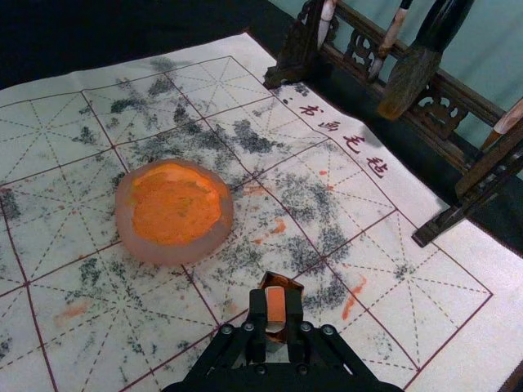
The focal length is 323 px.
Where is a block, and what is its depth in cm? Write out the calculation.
Pixel: (277, 305)
Endpoints: (275, 286), (276, 332)
Span in the image = sqrt((276 - 275)**2 + (332 - 286)**2) = 46 px
True span ~ 2.2 cm
Distance = focal length * true span / span in the image = 323 * 2.2 / 46 = 15.4 cm
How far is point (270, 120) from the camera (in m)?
0.363
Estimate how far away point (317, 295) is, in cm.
24.5
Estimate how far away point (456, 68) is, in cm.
36.7
